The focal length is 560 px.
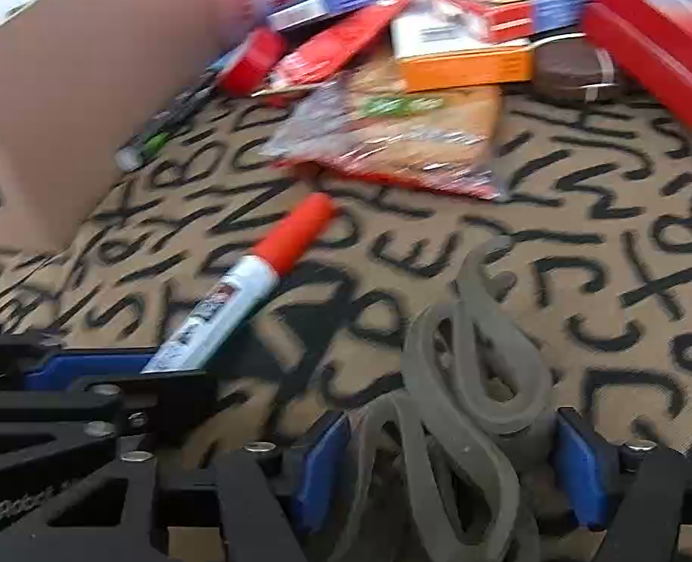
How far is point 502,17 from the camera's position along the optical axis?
258 millimetres

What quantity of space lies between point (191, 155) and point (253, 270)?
130mm

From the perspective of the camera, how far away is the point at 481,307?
0.478ft

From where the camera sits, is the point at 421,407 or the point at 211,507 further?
the point at 421,407

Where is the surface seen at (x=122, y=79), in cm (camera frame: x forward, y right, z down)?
(30.0, -13.4, -11.5)

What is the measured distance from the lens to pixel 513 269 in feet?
0.67

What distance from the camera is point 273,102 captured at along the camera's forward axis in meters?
0.33

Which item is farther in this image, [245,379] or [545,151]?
[545,151]

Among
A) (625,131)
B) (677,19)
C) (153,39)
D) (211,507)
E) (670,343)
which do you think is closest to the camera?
(211,507)

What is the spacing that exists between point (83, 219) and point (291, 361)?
0.555 feet

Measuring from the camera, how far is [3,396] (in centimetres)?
12.1

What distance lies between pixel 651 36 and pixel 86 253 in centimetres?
29.2

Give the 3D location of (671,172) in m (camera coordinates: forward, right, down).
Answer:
(0.223, 0.145, -0.050)

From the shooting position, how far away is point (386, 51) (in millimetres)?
323

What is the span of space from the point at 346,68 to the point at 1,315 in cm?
23.5

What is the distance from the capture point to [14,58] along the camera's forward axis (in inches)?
8.74

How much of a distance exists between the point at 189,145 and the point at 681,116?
261 mm

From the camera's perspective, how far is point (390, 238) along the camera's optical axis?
22.7 centimetres

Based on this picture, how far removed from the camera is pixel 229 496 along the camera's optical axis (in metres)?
0.08

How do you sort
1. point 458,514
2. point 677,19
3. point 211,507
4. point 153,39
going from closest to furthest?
1. point 211,507
2. point 458,514
3. point 677,19
4. point 153,39

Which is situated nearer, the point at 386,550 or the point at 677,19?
the point at 386,550

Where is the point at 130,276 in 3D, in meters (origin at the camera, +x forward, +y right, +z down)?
(0.245, -0.099, -0.002)

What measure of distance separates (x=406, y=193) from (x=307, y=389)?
0.337ft
